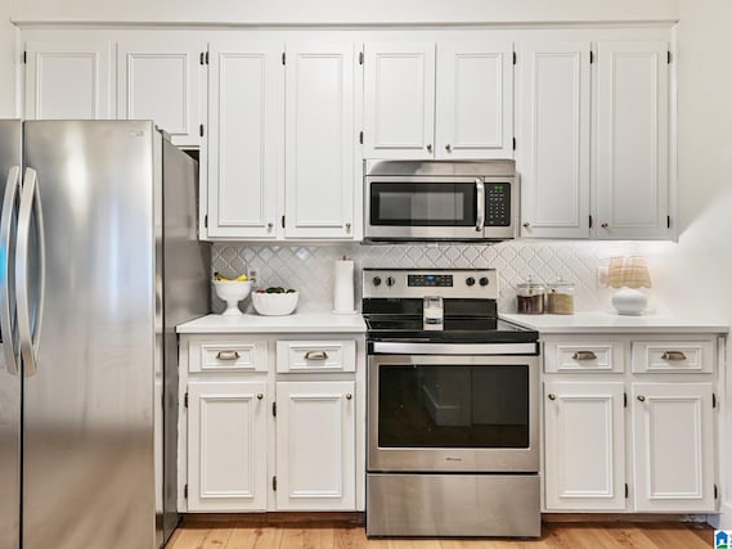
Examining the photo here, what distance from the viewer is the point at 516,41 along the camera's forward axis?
8.56ft

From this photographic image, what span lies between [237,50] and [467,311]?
189 cm

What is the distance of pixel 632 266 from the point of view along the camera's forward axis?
2.74 m

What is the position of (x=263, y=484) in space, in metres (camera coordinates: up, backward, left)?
(-0.95, -2.20, 0.47)

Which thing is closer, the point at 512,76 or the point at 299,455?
the point at 299,455

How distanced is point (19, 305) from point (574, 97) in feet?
8.91

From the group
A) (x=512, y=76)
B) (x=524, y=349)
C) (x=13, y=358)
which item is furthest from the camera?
(x=512, y=76)

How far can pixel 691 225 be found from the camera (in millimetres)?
2545

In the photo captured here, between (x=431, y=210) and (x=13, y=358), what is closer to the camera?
(x=13, y=358)

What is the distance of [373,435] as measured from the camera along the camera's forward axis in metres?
2.17

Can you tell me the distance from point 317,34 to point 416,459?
2.19 metres

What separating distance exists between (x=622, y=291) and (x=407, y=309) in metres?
1.20

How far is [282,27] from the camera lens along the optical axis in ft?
8.44

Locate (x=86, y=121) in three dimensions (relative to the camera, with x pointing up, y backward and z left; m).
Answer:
(0.60, -1.89, 1.10)

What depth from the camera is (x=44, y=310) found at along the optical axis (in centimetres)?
185

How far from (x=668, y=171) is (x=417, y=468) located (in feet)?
6.60

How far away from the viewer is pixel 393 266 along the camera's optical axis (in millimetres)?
2879

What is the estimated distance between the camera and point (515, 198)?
2519 mm

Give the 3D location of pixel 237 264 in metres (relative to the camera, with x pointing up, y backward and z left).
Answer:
(0.06, -2.87, 0.76)

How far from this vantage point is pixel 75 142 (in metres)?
1.88

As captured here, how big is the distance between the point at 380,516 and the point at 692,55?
8.93 feet

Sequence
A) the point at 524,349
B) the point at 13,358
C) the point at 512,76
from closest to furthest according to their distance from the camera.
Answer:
the point at 13,358 < the point at 524,349 < the point at 512,76
